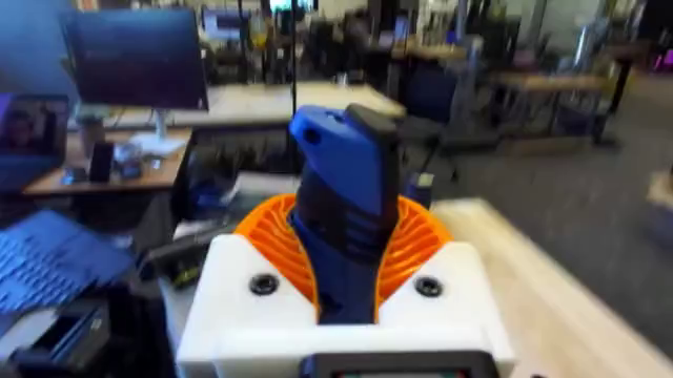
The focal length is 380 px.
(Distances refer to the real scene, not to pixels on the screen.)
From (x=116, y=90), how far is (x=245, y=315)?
183.1 cm

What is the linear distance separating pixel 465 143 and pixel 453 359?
4.333m

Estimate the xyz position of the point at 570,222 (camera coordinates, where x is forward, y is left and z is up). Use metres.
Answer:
(2.864, -1.709, -0.288)

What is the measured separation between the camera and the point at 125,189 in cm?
128.7

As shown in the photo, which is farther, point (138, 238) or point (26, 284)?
point (138, 238)

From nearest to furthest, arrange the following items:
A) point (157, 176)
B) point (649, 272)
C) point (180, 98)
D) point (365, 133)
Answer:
1. point (365, 133)
2. point (157, 176)
3. point (180, 98)
4. point (649, 272)

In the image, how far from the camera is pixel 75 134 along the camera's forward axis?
5.458 feet

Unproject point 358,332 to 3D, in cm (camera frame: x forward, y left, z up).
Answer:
(10.0, -0.4, -3.9)

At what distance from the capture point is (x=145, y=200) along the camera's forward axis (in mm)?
1324

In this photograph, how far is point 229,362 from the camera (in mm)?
93

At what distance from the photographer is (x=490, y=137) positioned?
4.337 m

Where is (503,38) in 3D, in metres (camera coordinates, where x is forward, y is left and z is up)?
(4.493, -1.893, 1.704)

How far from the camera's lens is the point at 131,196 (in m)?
1.304

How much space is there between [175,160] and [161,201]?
0.863 feet

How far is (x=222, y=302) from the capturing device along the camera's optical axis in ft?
0.377

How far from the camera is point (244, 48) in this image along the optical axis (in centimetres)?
392.8

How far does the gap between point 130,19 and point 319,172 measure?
1672 millimetres

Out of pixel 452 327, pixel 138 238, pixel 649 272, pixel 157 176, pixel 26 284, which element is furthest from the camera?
pixel 649 272

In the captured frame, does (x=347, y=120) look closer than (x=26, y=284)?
Yes

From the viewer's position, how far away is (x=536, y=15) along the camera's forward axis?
14.822ft

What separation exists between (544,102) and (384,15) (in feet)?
7.609

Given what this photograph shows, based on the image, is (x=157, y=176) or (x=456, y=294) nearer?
(x=456, y=294)

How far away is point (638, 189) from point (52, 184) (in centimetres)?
422.5
